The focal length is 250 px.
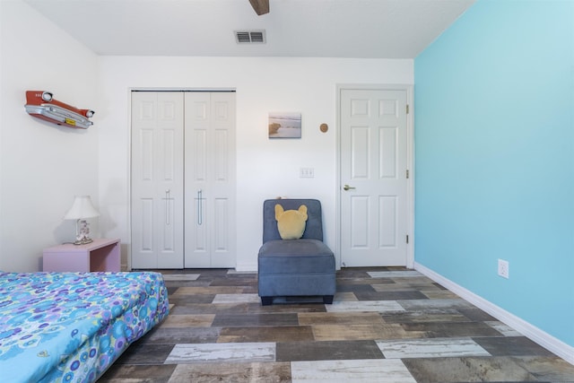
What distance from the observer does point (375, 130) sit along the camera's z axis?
9.68 feet

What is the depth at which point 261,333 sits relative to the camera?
1.65m

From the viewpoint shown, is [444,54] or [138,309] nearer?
[138,309]

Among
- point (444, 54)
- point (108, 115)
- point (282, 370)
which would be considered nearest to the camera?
point (282, 370)

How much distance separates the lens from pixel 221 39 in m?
2.50

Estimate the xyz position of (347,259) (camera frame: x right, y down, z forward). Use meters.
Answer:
(0.73, 0.82, 2.96)

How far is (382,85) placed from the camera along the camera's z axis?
9.61 ft

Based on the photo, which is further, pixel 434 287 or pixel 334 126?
pixel 334 126

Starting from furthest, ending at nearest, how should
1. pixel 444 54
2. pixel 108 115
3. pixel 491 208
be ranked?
1. pixel 108 115
2. pixel 444 54
3. pixel 491 208

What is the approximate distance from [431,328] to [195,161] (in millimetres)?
2747

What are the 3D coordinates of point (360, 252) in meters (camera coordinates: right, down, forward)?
(0.88, 0.73, 2.97)

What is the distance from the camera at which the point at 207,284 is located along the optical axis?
8.16ft

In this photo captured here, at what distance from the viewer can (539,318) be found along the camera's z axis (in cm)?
154

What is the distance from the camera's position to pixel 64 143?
7.83 ft

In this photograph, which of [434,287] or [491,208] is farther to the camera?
[434,287]

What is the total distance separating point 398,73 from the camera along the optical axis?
293 centimetres

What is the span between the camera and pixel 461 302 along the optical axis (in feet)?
6.81

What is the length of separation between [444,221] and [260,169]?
6.52ft

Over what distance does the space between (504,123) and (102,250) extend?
3661 millimetres

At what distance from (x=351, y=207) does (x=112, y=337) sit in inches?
95.9

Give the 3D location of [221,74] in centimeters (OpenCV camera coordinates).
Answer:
(-75, -135, 286)

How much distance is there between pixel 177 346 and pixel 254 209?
1.58 m

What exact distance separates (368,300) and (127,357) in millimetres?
1765
